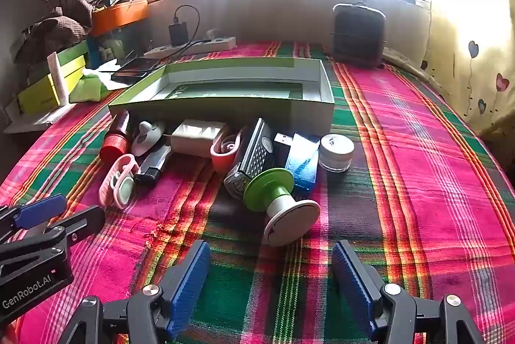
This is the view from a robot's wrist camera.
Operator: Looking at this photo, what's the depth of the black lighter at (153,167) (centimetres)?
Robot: I'd say 16.4 centimetres.
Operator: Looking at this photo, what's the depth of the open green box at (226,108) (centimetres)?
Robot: I'd say 19.2 centimetres.
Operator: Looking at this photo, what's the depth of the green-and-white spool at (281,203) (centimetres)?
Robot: I'd say 11.7 centimetres.
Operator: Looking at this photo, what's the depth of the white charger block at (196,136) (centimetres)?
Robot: I'd say 17.2 centimetres.
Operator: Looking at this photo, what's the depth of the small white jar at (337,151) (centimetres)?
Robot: I'd say 16.0 centimetres.
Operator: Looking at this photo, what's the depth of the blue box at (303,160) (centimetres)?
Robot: I'd say 15.9 centimetres.
